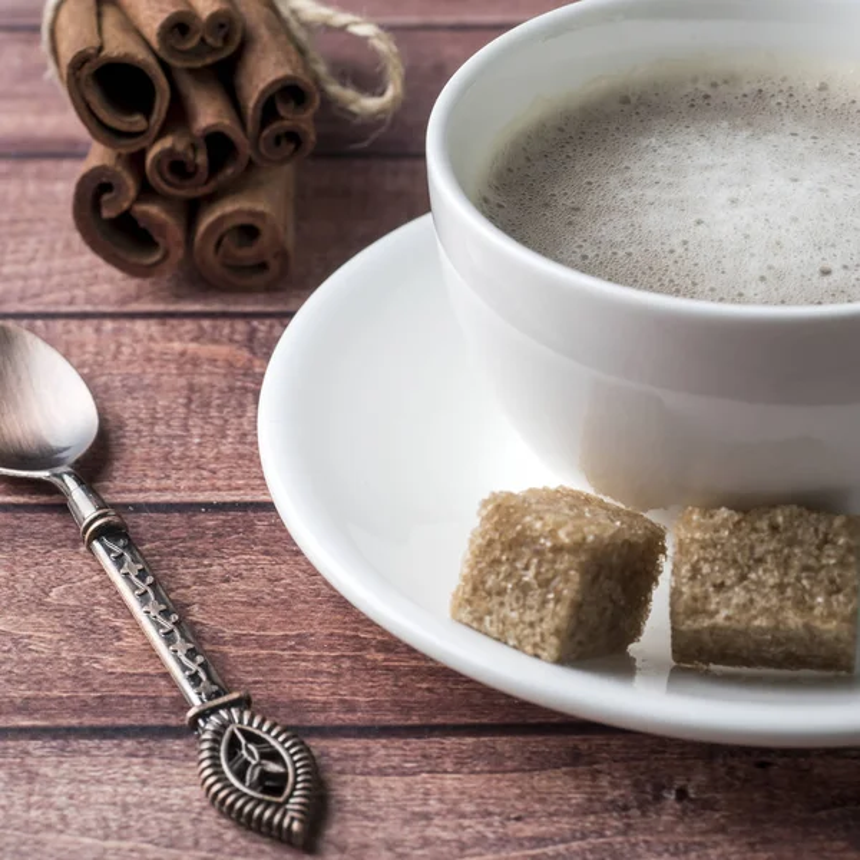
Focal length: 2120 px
- narrower than 1.1 centimeters, the brown sugar cube at [559, 574]? Write 1 for yes and 0 for no.
- 0
